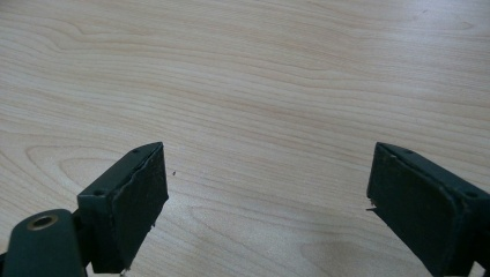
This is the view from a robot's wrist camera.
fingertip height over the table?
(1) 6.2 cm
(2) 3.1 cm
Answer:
(2) 3.1 cm
